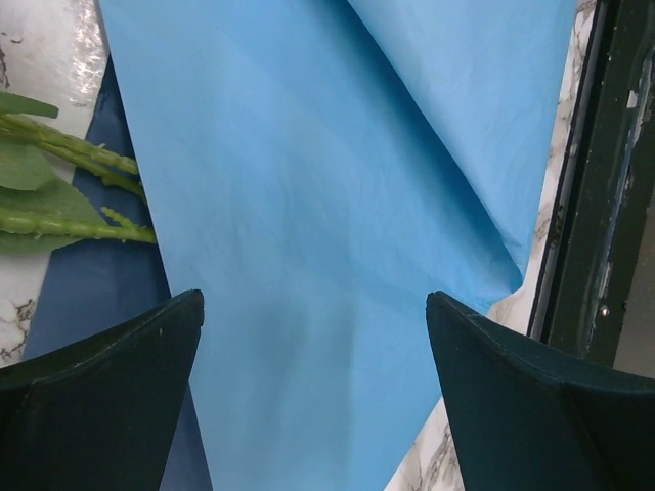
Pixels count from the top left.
What's the z-distance of the spot at x=16, y=474 from the camera? Round it. Answer in a sentence.
That's 7 cm.
Using depth, how far is the spot at x=228, y=65 from the spot at x=16, y=474? Round it. Answer in a sentence.
The distance is about 18 cm.
How far into the scene is the spot at x=13, y=284, counting from the camera? Round it. Tell me briefly.
Somewhere near 17 cm.
